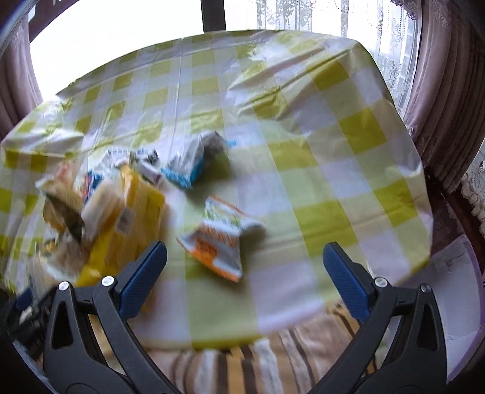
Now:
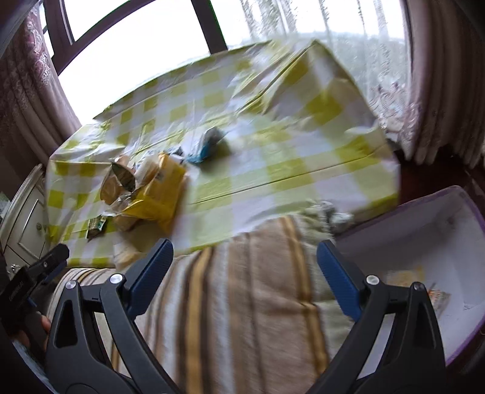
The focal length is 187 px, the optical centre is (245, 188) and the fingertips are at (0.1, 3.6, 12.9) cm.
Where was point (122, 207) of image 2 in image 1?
[71, 262]
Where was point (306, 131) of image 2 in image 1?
[336, 158]
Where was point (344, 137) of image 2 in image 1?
[384, 176]
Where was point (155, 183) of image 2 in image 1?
[119, 239]
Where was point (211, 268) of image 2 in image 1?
out of view
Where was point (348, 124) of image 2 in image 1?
[389, 160]
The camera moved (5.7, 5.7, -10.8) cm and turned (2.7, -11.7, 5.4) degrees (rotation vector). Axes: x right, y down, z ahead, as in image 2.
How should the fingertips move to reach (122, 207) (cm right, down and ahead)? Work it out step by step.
Same point in image 1: (71, 262)
Lens distortion: too large to triangulate
Depth by eye ≈ 22.8 cm
Right of the camera ≈ -17.8 cm
Down from the camera ≈ 2.7 cm
Offset = (right, down, depth) − fingertips = (-17.8, 2.7, 22.8) − (0.1, 3.6, 12.9) = (-17.9, -0.9, 9.9) cm
Between the fingers? no
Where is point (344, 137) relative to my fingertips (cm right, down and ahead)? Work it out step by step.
Same point in image 1: (384, 176)
Lens distortion: too large to triangulate
Depth by eye ≈ 26.5 cm
Right of the camera ≈ 16.1 cm
Down from the camera ≈ -8.3 cm
Offset = (right, down, depth) − fingertips = (16.1, -8.3, 26.5) − (0.1, 3.6, 12.9) = (16.0, -11.9, 13.6) cm
Between the fingers? no
